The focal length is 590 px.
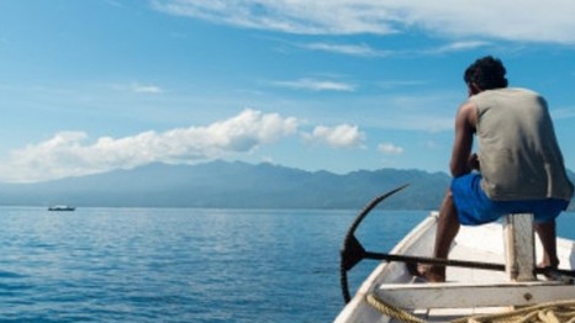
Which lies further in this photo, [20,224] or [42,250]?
[20,224]

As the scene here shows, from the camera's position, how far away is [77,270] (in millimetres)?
28076

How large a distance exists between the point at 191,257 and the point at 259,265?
258 inches

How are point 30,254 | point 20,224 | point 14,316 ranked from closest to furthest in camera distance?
point 14,316, point 30,254, point 20,224

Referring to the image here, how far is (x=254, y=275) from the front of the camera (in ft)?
87.4

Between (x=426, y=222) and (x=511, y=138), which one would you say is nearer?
(x=511, y=138)

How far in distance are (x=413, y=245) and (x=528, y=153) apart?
3.95 m

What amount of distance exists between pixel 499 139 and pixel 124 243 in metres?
46.8

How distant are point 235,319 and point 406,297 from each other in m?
12.6

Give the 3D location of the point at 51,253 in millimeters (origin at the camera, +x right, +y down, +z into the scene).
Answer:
(-13956, 5468, 37546)

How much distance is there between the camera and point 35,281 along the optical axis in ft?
77.6

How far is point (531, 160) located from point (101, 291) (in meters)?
19.0

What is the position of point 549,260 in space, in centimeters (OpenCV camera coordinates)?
(256, 98, 549)

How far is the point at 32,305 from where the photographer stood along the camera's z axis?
59.3 feet

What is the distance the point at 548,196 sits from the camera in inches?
185

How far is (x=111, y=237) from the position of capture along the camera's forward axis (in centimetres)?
5784

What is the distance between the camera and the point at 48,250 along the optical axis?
39.5m

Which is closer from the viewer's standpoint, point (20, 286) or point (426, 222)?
point (426, 222)

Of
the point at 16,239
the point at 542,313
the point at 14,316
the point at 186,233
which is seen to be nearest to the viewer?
the point at 542,313

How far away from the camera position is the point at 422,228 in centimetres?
940

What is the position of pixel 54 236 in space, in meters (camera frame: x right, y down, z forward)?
(-21.35, 6.89, 58.23)

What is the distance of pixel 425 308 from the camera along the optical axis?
4.37 meters

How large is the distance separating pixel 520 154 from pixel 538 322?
1.53 meters
